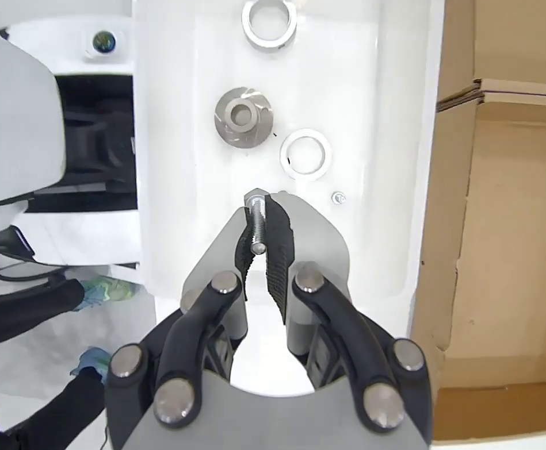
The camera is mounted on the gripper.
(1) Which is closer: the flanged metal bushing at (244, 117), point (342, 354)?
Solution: point (342, 354)
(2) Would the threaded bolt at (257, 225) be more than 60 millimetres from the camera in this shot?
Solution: yes
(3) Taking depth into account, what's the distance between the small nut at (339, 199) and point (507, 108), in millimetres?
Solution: ~159 millimetres
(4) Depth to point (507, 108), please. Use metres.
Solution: ~0.203 metres
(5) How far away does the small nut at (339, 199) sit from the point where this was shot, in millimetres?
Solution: ~275 millimetres
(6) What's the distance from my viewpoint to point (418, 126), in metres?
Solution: ~0.257 metres
